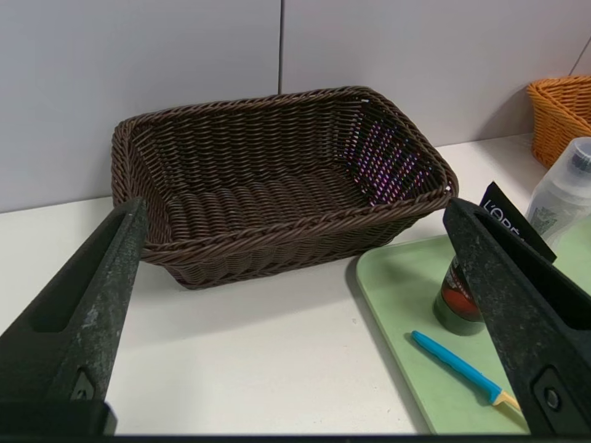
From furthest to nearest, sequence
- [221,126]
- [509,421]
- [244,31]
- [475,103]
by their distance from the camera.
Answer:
[475,103]
[221,126]
[244,31]
[509,421]

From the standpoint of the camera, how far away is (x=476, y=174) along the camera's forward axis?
1.763 ft

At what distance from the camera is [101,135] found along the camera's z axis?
40.8 cm

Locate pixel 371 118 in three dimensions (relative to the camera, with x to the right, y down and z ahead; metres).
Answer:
(0.085, -0.117, 0.459)

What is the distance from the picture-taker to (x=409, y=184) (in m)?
0.410

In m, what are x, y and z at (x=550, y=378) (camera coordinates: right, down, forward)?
(0.049, 0.030, 0.081)

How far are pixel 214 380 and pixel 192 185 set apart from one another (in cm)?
22.7

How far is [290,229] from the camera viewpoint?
1.026ft

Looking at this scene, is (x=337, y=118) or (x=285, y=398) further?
(x=337, y=118)

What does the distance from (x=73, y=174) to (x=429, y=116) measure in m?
0.446

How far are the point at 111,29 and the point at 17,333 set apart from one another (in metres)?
0.354

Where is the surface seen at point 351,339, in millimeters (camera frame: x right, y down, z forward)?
(49, 105, 358)

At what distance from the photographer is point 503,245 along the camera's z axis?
103 millimetres

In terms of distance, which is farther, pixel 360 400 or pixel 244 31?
pixel 244 31

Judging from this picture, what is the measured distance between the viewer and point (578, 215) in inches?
13.23

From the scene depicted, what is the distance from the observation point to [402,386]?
0.332 metres

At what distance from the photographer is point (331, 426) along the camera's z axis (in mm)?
305

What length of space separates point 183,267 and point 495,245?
249 mm

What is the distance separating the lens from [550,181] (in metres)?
0.338

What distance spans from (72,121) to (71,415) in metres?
0.407

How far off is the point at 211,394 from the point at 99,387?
0.849 ft

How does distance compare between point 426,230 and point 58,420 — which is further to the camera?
point 426,230

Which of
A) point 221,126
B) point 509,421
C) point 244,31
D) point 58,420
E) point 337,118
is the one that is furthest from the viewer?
point 337,118
